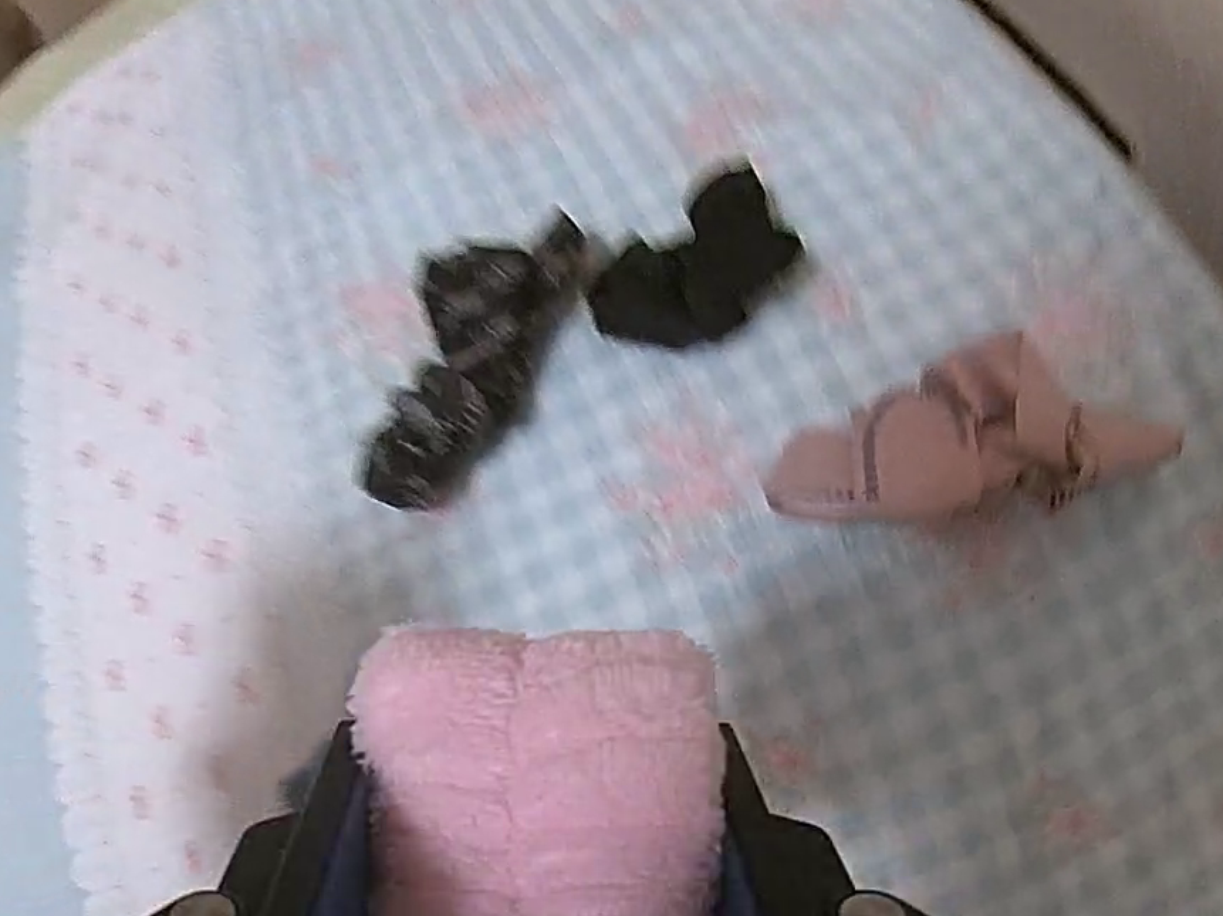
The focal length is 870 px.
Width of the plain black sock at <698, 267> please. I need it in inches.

Maybe 1.7 inches.

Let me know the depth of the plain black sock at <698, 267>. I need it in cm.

30.1 centimetres, roughly.

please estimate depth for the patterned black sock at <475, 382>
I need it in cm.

Close to 31.2 centimetres.

